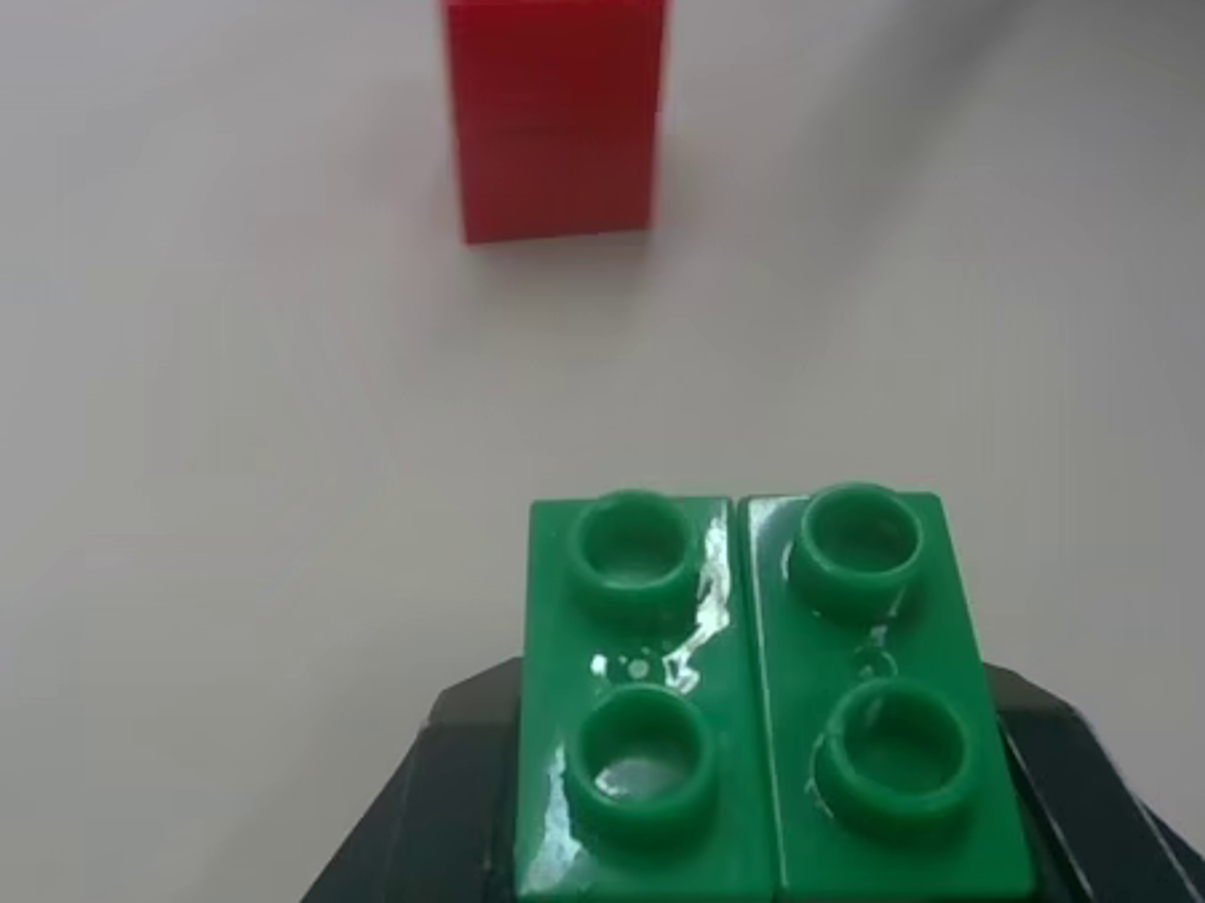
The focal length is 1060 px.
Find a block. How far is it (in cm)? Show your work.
Location: (642, 816)
Endpoints: (519, 749), (762, 749)
Size in the image = 762 - 519 = 243 px
True size ≈ 1.6 cm
Depth = focal length × true size / size in the image = 1060 × 1.6 / 243 = 7.0 cm
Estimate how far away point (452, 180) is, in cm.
17.6
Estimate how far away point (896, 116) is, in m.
0.186
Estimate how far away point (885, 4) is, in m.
0.208
